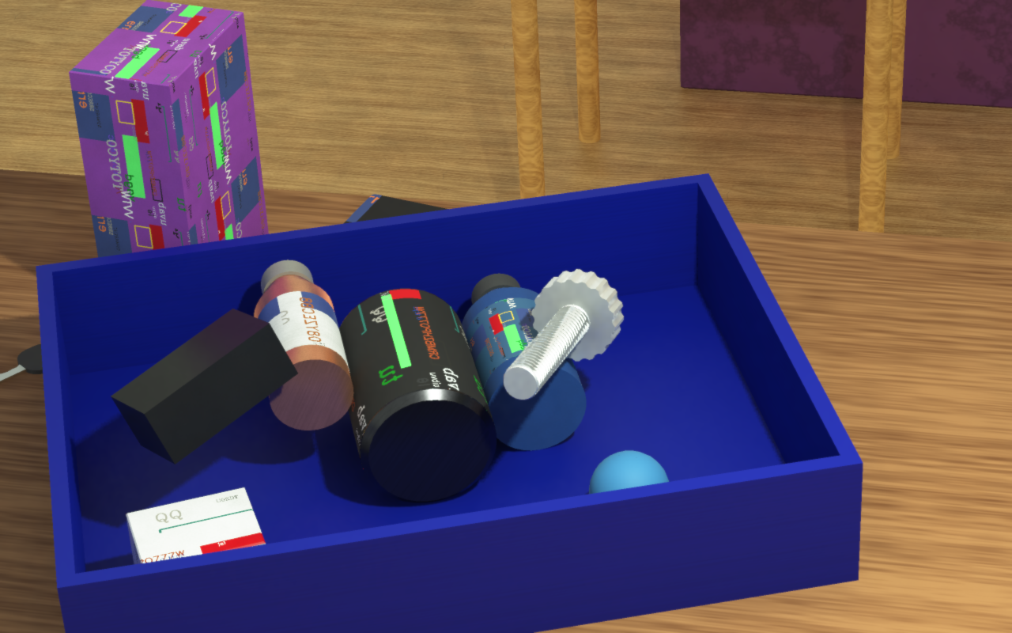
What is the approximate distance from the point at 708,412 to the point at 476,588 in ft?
0.75

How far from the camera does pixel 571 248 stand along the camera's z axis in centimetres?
149.2

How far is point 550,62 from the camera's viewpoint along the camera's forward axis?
3.39m

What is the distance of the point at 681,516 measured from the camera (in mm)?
1241

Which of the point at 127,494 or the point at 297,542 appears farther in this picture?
the point at 127,494

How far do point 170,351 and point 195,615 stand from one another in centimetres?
29.3

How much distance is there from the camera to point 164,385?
4.256ft

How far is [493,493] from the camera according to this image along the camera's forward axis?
1357 mm

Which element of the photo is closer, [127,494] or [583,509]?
[583,509]

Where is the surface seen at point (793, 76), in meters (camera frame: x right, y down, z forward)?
(0.375, -0.313, 3.259)

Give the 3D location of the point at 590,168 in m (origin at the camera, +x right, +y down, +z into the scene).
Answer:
(0.107, -0.186, 3.141)

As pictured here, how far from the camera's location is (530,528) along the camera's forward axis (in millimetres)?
1227

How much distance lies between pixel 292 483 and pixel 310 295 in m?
0.10

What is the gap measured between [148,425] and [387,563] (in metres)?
0.16

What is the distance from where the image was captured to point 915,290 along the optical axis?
1513 millimetres

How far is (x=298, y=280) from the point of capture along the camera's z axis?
140.3cm

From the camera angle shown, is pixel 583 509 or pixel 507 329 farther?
pixel 507 329
